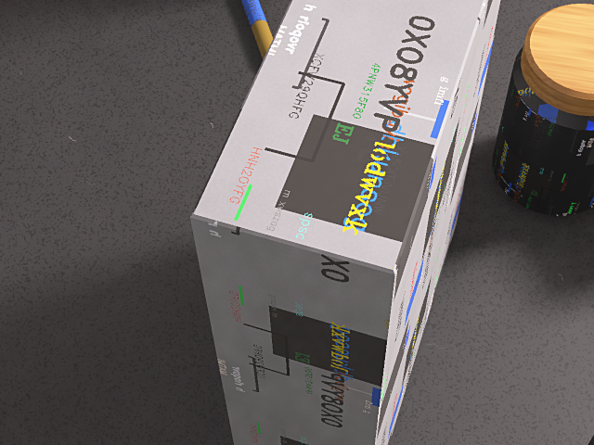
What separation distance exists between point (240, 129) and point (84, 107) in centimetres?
30.0

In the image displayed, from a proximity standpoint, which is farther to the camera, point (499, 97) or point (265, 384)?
point (499, 97)

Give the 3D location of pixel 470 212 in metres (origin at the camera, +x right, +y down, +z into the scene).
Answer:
(0.088, -0.005, 0.540)

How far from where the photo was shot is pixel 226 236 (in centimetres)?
29.0

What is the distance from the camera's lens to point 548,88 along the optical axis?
0.46m

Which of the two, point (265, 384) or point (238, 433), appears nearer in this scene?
point (265, 384)

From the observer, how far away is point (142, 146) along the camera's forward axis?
56.7cm

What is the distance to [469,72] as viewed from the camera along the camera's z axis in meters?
0.34

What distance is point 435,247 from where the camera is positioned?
0.42 meters

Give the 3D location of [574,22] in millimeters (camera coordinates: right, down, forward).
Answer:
(125, -90, 479)

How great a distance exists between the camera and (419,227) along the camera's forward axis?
0.32 metres

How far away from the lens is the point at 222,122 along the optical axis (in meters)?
0.57

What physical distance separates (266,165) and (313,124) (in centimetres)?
1.9

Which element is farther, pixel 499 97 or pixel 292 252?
pixel 499 97

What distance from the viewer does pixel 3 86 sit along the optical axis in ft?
1.94

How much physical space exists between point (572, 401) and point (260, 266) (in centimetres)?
24.1

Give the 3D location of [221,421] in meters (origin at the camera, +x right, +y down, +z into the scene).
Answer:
(-0.034, 0.090, 0.483)

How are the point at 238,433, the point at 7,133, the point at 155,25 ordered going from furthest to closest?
the point at 155,25
the point at 7,133
the point at 238,433

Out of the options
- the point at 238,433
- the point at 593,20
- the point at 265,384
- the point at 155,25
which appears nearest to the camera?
the point at 265,384

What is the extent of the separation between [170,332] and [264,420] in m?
0.12

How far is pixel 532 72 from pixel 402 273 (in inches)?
8.04

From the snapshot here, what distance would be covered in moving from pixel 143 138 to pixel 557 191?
21.8 cm

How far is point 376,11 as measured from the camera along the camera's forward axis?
0.33 meters
